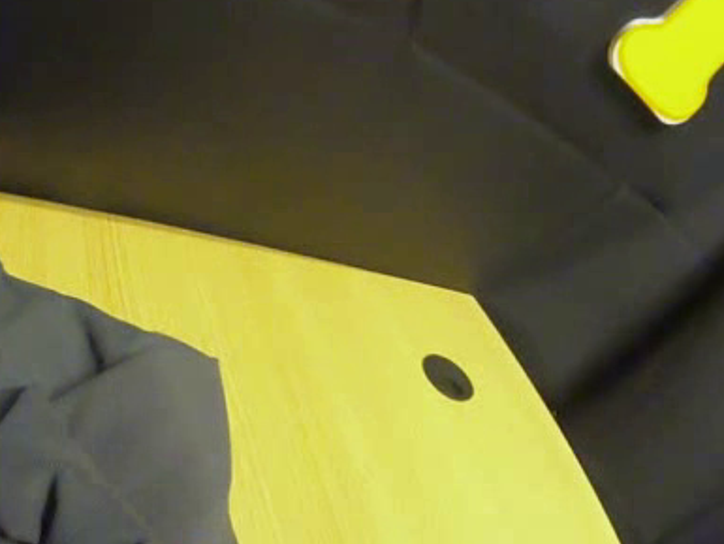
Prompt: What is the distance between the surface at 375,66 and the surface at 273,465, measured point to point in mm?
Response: 263 millimetres

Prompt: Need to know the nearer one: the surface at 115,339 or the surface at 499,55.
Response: The surface at 115,339

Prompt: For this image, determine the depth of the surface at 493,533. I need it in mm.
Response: 378 millimetres

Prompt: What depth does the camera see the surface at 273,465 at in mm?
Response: 317 millimetres

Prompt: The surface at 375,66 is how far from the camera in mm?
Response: 339 millimetres

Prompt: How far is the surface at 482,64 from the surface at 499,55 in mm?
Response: 14 millimetres

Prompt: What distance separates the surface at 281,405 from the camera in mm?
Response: 359 millimetres

